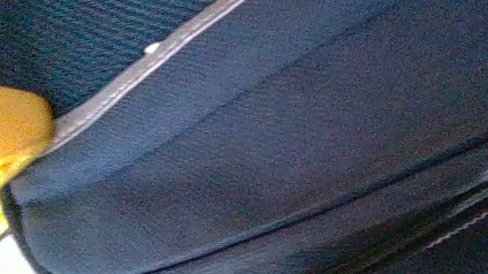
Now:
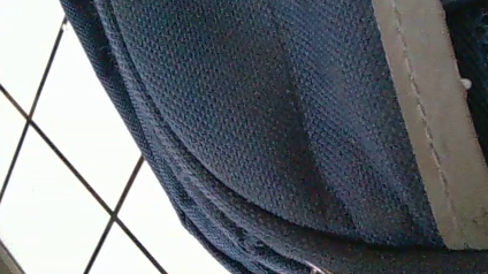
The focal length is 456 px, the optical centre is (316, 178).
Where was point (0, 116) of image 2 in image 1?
hidden
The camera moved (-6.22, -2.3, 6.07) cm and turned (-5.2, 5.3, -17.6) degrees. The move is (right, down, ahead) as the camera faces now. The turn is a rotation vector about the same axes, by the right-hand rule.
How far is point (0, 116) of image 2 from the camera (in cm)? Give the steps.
In image 1: hidden, so can't triangulate
Depth by eye ~ 32.2 cm
